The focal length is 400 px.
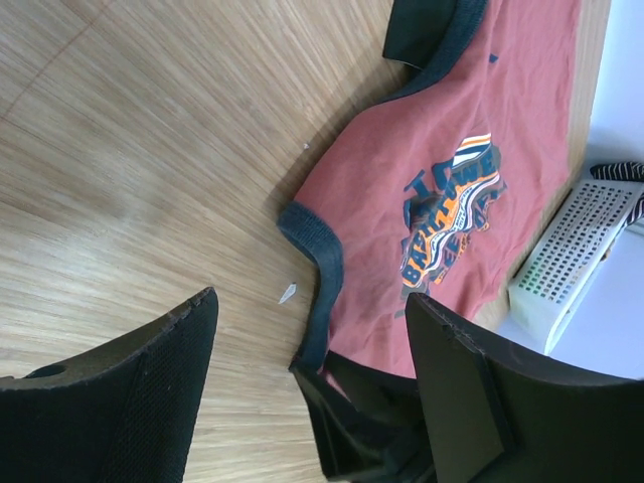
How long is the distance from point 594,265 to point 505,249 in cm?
20.0

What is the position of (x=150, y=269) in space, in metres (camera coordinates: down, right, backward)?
(0.012, -0.078, -0.179)

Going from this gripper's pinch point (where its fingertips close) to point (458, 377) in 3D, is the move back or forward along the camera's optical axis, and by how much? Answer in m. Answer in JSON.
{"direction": "back", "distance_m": 0.056}

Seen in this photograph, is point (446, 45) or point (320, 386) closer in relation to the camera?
point (446, 45)

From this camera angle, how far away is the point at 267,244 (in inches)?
8.92

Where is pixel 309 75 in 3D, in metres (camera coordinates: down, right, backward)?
(-0.083, -0.007, -0.194)

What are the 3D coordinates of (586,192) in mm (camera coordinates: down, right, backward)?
(-97, 500, -743)

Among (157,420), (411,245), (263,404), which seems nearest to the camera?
(157,420)

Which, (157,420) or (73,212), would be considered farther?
(73,212)

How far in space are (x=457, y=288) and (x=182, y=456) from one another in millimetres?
466

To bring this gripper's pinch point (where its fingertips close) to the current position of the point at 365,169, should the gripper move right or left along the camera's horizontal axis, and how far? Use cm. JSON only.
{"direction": "right", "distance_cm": 2.6}

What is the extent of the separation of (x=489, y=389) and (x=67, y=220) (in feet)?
0.49

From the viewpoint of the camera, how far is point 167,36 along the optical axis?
0.14 metres

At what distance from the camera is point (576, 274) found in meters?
0.68

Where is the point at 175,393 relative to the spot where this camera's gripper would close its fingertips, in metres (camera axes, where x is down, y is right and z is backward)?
(0.020, -0.035, 0.048)

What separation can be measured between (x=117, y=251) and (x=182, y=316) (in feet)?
0.24

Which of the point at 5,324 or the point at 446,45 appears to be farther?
the point at 446,45

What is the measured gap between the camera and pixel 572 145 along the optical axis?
0.64 metres

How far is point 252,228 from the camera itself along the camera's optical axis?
213 mm

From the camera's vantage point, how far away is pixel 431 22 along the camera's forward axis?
22.2cm

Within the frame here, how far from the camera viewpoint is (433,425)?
0.372 feet

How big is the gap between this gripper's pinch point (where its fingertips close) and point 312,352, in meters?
0.16

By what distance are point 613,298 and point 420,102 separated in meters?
0.90

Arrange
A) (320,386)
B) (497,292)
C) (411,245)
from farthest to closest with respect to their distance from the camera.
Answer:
(497,292) > (411,245) > (320,386)

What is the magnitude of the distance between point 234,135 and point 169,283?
3.03 inches

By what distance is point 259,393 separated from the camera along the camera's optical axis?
0.958ft

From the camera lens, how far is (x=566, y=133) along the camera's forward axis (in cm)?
54.3
